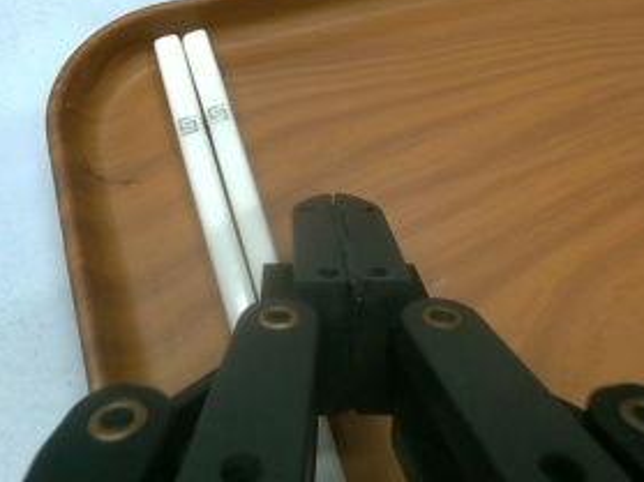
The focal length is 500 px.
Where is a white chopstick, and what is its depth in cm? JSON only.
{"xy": [188, 81], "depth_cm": 13.2}
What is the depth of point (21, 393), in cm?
10.4
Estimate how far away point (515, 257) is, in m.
0.12
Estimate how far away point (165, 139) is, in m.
0.13
